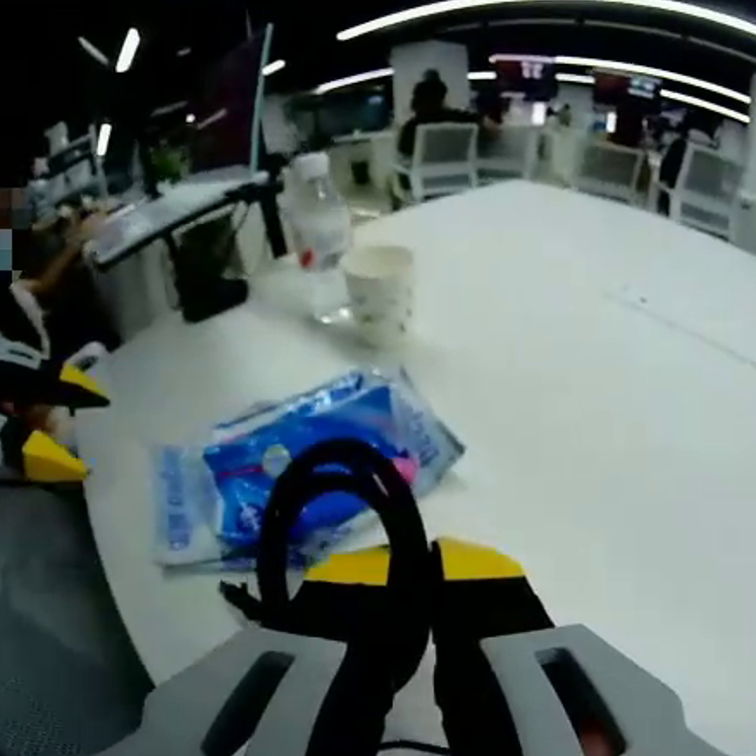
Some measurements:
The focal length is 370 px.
Operator: What's the minimum gripper opening that fits around the cup? Report lengths in millimeters. No need to be exact. Digits only.
Robot: 53
Operator: How long is the cup please? Report lengths in millimeters. No need to be exact. Digits only.
Robot: 95
Operator: From the camera, how far is the bottle? Report lengths in millimeters. No need to be exact. Digits only.
Robot: 310
